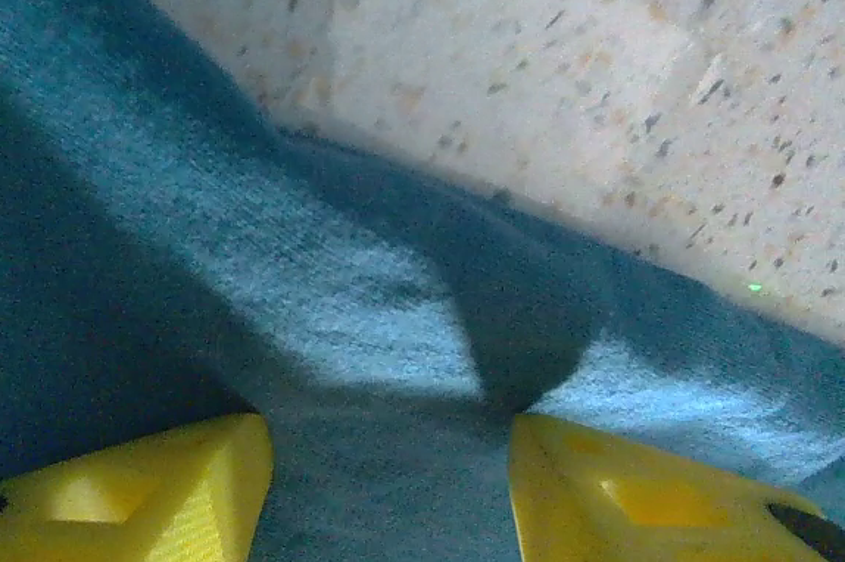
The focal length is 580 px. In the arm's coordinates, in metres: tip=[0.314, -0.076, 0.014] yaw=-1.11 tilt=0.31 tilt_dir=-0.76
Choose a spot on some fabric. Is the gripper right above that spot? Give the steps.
Fabric: at (133, 262)
Where the gripper would land: (381, 442)
Error right in the picture ≈ -0.032 m
Error up in the picture ≈ 0.036 m
Picture right, in the arm's axes = (cos(yaw), sin(yaw)) = (cos(-1.11), sin(-1.11)) = (0.445, -0.896)
Picture up, in the arm's axes = (-sin(yaw), cos(yaw)) = (0.896, 0.445)
Move = error right * picture right + error up * picture up = -0.032 * (0.445, -0.896) + 0.036 * (0.896, 0.445) = (0.018, 0.045) m
New position = tip + move = (0.314, -0.076) + (0.018, 0.045) = (0.332, -0.031) m
Length of the move = sqrt(0.018^2 + 0.045^2) = 0.048 m
Lined up (within 0.02 m)? 0.048 >= 0.02, so no
